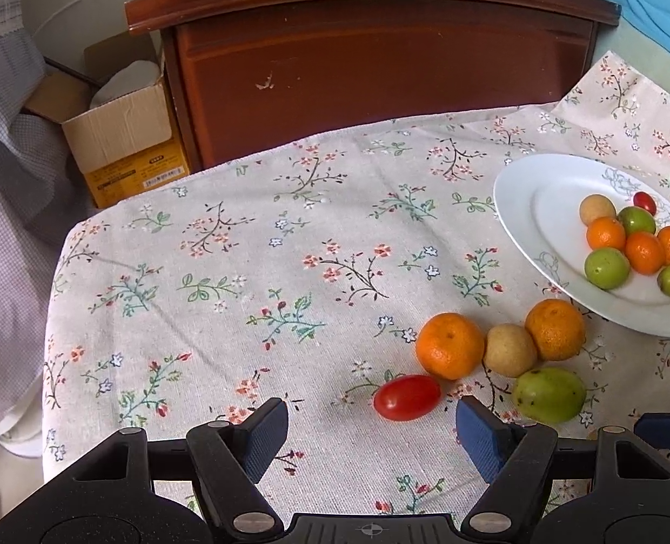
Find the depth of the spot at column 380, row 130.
Its depth is about 0.352 m.

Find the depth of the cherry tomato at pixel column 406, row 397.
Its depth is about 0.170 m.

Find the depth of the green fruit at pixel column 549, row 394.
Its depth is about 0.157 m.

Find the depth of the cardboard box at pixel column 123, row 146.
Its depth is about 0.398 m.

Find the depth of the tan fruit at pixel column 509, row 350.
Its depth is about 0.176 m.

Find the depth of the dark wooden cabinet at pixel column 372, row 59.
Its depth is about 0.315 m.

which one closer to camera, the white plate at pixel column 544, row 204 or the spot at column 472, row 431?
The spot at column 472, row 431 is the nearer one.

